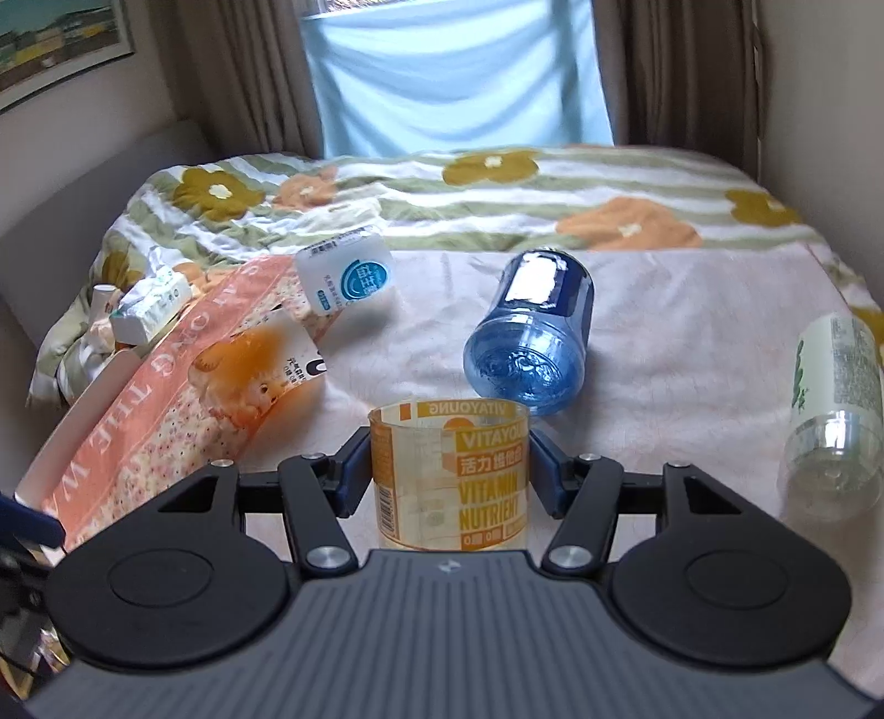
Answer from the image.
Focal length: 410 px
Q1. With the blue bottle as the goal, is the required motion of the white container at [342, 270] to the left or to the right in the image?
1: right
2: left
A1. 1

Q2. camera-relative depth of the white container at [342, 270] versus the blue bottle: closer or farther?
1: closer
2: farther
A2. 2

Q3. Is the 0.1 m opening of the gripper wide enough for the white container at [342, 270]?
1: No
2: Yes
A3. 2

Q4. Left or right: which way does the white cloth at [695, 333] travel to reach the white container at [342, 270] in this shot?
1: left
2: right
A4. 1

